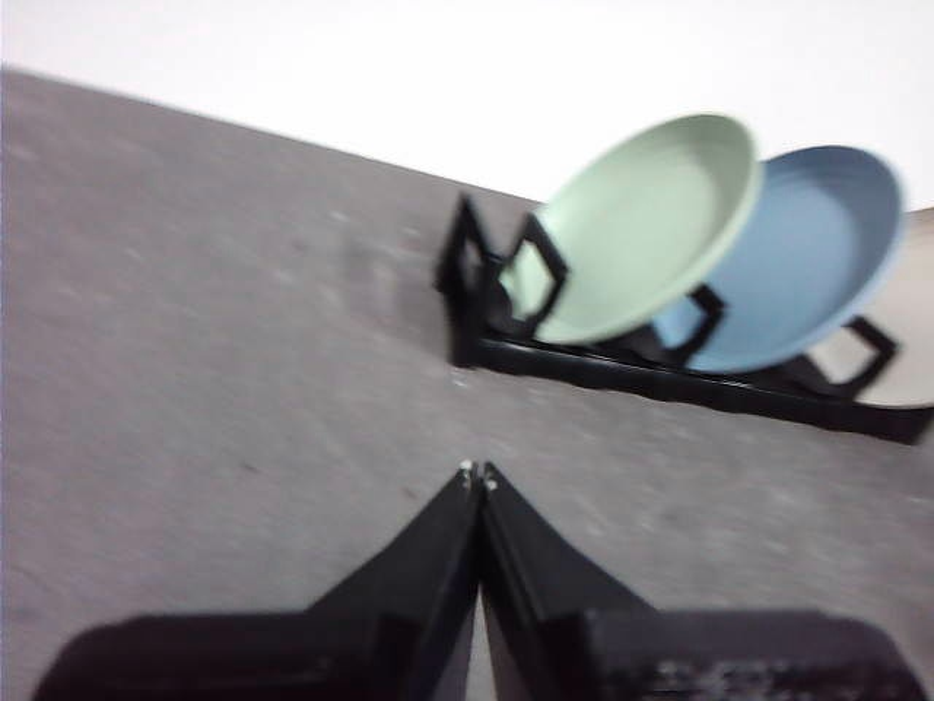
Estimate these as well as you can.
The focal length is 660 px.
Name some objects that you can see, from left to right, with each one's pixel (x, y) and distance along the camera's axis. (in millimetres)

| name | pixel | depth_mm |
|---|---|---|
| black dish rack | [483, 330] | 425 |
| light green plate | [645, 224] | 471 |
| blue plate | [823, 230] | 487 |

